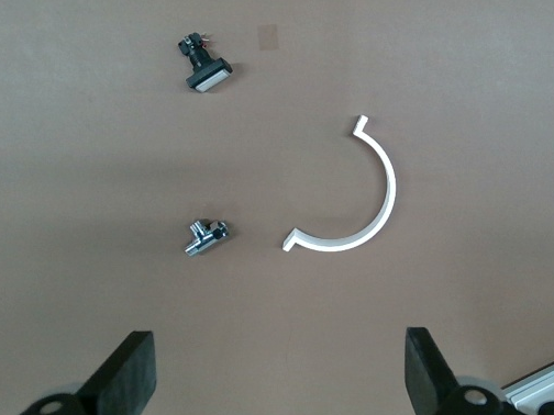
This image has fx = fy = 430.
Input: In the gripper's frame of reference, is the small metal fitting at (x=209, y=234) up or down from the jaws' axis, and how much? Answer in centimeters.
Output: 4.1 centimetres down
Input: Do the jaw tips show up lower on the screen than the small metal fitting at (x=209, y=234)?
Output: yes
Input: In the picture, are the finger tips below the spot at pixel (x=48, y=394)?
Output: no
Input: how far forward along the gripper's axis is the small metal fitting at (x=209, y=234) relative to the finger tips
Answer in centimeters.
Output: 36.9 centimetres
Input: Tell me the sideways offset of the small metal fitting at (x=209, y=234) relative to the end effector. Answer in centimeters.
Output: 11.5 centimetres to the left
